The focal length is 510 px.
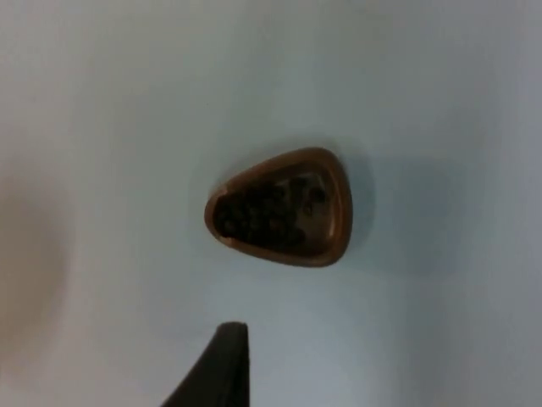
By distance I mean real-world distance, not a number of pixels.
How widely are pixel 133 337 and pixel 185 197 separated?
105 mm

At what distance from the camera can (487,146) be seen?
0.34 meters

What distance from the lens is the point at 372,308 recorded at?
345 millimetres

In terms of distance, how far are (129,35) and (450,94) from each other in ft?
0.74

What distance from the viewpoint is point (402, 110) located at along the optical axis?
34.7cm

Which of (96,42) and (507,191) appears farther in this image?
(96,42)

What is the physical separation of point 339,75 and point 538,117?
13.1cm

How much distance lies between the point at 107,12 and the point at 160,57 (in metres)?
0.05

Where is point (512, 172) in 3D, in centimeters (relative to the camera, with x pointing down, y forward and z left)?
(-3.0, 33.8, -15.7)

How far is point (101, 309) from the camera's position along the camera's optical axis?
36.5 centimetres

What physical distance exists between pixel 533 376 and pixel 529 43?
8.46 inches

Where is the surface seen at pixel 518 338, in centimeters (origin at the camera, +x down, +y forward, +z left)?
(7.7, 33.4, -15.9)

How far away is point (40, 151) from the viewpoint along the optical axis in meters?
0.37

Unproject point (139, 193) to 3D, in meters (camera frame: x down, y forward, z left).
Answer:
(-0.017, 0.365, 0.092)

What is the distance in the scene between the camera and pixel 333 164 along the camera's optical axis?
0.33m

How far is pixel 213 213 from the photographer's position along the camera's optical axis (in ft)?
1.12

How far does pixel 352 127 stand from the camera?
13.78 inches

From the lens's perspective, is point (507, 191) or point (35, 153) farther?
point (35, 153)

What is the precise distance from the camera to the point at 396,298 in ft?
1.13

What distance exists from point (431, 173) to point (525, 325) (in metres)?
0.11
